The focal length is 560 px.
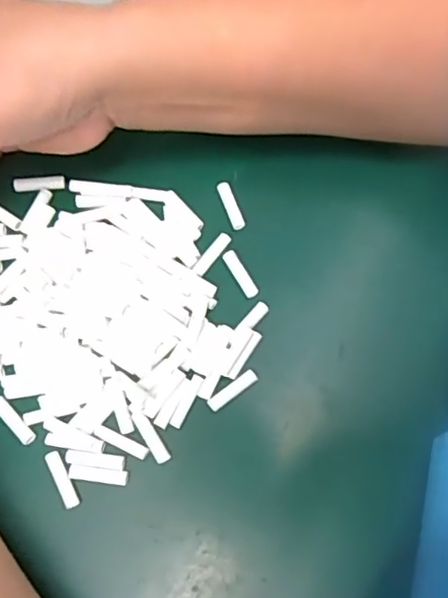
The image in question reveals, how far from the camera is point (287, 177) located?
0.27 meters

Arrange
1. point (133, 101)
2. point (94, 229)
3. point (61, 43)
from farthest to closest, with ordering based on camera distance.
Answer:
point (94, 229)
point (133, 101)
point (61, 43)

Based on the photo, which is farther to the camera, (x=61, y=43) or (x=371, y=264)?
(x=371, y=264)

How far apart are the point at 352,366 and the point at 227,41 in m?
0.14

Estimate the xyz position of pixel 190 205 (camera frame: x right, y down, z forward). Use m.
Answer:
(-0.015, -0.042, 0.259)

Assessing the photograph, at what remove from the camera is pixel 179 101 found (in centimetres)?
23.0

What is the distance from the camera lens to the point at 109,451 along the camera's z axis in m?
0.22

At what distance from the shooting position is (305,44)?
0.714 feet

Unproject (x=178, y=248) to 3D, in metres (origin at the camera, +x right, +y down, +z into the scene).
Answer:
(-0.020, -0.022, 0.250)

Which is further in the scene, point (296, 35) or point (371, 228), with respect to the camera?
point (371, 228)

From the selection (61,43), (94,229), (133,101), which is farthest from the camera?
(94,229)

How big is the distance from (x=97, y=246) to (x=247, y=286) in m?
0.07

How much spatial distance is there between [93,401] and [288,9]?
169 mm

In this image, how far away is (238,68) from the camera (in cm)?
22.1

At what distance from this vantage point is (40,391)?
22.8cm

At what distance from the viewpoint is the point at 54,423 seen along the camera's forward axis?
0.728 feet

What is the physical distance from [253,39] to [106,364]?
0.451 feet

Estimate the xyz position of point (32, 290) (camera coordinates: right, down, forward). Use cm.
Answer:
(-8.1, -0.3, 23.9)

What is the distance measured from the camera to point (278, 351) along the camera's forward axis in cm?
23.5

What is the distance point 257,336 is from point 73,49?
0.414 ft

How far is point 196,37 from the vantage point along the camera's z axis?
0.699 feet

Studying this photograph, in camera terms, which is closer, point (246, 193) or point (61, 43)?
point (61, 43)

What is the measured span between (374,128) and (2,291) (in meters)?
0.18
